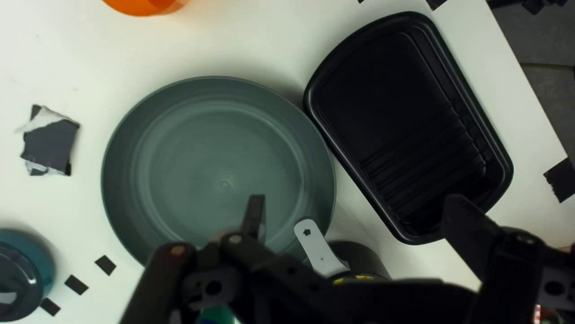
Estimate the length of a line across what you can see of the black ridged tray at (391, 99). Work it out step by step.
Real size ≈ 15.3 cm
Edge pixels: (344, 168), (472, 91)
Size in pixels = √((472 - 344)² + (168 - 91)²) = 149 px
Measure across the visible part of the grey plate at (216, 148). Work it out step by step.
Real size ≈ 24.4 cm
Edge pixels: (101, 172), (333, 166)
Size in pixels = √((333 - 101)² + (172 - 166)²) = 232 px
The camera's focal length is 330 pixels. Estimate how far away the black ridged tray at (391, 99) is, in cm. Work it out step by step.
Distance from the camera = focal length · real size / size in pixels = 330 · 15.3 / 149 = 33.9 cm
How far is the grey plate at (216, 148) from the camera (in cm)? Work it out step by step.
Distance from the camera = focal length · real size / size in pixels = 330 · 24.4 / 232 = 34.7 cm
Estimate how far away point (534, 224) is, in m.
0.420
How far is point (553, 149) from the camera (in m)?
0.390
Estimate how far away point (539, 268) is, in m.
0.092
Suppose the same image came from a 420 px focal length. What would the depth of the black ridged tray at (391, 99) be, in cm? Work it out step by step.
Distance from the camera = focal length · real size / size in pixels = 420 · 15.3 / 149 = 43.1 cm
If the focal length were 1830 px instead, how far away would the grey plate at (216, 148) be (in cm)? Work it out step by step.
Distance from the camera = focal length · real size / size in pixels = 1830 · 24.4 / 232 = 192.5 cm
